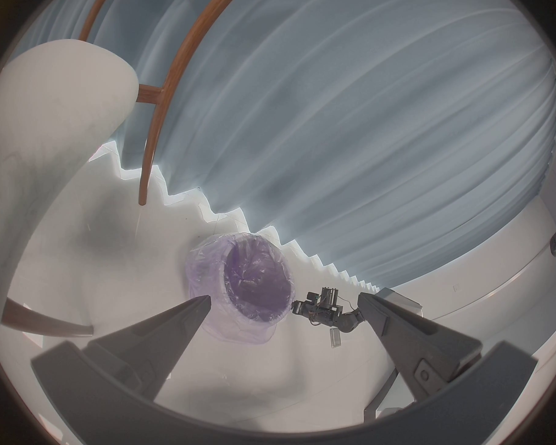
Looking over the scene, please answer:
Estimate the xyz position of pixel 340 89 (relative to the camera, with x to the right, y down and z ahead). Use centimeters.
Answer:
(13.9, -29.6, 27.1)

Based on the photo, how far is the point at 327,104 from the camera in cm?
30.4

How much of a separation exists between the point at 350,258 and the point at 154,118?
3.829ft

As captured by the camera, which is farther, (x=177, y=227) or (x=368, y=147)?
(x=177, y=227)

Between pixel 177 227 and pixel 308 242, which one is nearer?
pixel 177 227

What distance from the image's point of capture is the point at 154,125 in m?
0.245

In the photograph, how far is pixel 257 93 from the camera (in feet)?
1.098

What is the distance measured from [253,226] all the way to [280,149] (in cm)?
38.3

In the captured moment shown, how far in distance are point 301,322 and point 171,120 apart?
969 mm

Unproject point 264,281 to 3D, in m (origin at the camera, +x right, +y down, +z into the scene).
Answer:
(-0.042, 0.181, 0.468)

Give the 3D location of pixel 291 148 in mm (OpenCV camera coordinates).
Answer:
(40, -229, 459)

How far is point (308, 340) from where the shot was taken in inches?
25.88

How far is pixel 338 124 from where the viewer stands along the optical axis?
0.417 m

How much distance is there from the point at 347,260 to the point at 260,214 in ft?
2.366

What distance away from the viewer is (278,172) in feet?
1.842

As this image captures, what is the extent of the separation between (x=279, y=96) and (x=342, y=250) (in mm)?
872

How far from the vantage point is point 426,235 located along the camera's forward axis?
79.7cm

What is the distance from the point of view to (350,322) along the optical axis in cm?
38.1

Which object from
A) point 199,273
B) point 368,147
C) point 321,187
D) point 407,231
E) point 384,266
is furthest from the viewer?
point 384,266

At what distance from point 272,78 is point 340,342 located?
4.161 feet

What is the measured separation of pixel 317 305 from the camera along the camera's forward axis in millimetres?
483

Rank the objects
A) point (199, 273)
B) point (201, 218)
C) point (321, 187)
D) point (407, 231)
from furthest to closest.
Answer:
point (407, 231), point (201, 218), point (321, 187), point (199, 273)
